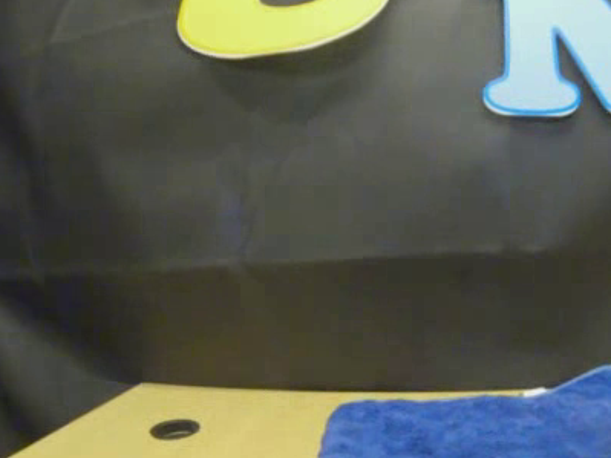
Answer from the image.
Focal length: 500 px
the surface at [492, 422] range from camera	39.3cm
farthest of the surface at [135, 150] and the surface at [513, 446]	the surface at [135, 150]
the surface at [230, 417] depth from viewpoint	57.0cm
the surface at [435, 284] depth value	59.2cm
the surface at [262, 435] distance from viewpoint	50.6cm
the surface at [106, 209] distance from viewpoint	68.4cm
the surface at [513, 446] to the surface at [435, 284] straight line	28.5cm
